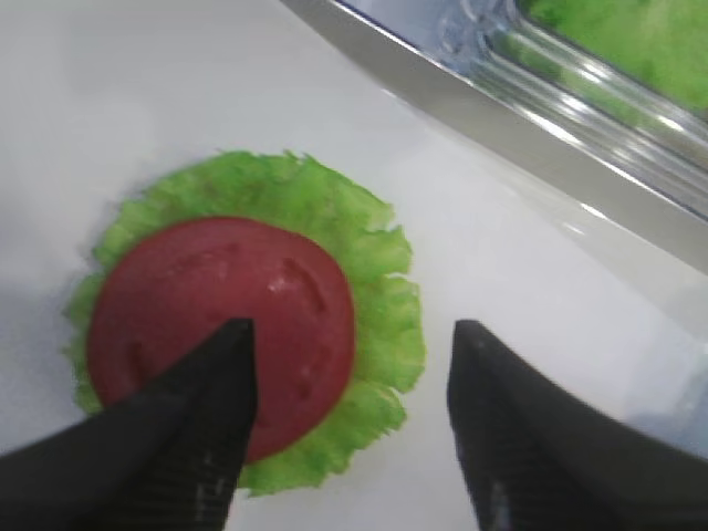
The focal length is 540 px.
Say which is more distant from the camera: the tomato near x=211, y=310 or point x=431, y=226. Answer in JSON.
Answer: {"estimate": "point x=431, y=226"}
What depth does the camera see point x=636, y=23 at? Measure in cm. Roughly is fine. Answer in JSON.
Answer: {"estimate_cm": 19}
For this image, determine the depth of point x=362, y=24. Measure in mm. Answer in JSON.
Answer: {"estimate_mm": 196}
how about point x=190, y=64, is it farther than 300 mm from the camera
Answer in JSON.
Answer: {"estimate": false}
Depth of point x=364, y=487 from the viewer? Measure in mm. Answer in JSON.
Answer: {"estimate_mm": 208}
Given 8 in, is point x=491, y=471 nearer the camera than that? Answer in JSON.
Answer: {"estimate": true}
